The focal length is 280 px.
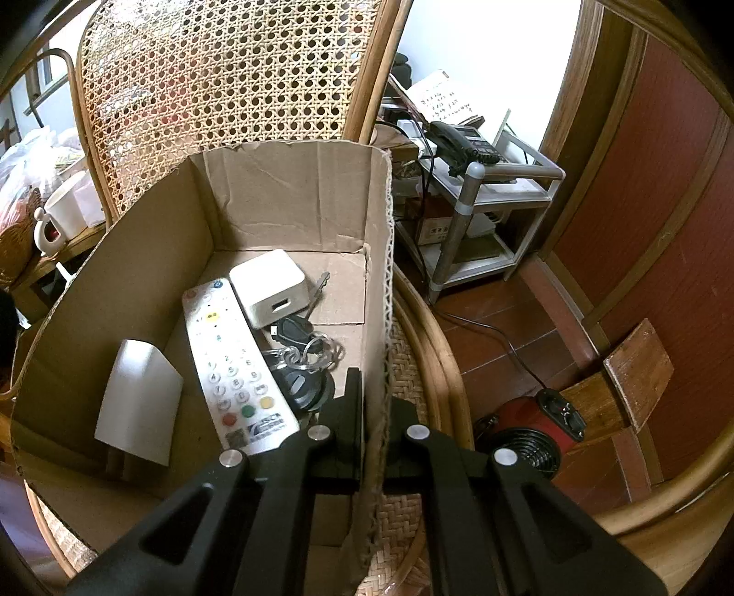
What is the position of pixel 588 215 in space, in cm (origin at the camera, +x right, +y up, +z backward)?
(70.3, 28.1, -65.1)

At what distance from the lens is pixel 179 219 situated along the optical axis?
178 mm

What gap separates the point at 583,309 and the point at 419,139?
30.24 inches

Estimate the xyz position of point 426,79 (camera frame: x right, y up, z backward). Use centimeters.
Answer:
(18.8, 69.3, -64.9)

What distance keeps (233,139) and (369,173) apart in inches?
6.41

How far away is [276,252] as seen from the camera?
0.207 metres

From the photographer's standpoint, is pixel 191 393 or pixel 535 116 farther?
pixel 535 116

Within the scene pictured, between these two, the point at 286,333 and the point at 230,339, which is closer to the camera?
the point at 230,339

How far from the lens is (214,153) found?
0.175 metres

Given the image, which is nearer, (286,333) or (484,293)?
(286,333)

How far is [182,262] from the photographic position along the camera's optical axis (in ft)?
0.629

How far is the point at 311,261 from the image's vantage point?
239 mm

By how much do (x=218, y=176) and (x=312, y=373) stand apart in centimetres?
17.2

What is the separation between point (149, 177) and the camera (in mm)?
229

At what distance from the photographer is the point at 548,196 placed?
1.873 ft

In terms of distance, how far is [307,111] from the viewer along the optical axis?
0.697 feet

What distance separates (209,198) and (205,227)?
0.029 metres

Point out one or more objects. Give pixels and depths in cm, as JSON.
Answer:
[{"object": "white remote", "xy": [236, 362], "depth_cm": 15.9}, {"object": "cardboard box", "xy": [294, 193], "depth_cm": 20.3}, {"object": "phone", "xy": [464, 142], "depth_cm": 48.2}, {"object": "white adapter", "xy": [138, 404], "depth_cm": 10.6}, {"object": "red fan heater", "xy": [528, 431], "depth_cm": 41.5}, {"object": "white charger cube", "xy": [269, 287], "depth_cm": 18.5}]
